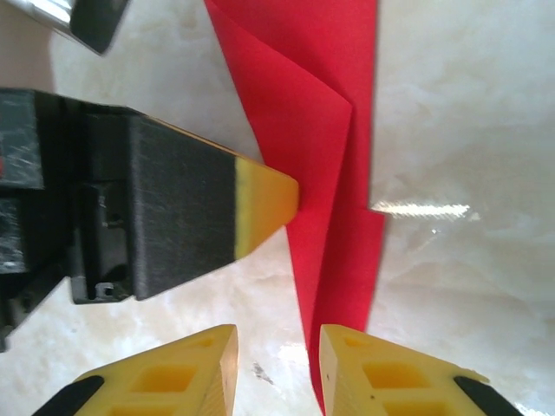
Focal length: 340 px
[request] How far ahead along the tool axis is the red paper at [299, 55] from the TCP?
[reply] That'd be 91 mm.
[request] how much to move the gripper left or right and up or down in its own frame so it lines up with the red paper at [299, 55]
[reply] The gripper should go 9 mm to the right and 69 mm up.
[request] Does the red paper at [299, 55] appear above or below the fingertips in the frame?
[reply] The red paper at [299, 55] appears above the fingertips in the frame.
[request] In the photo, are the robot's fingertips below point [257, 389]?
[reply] No.
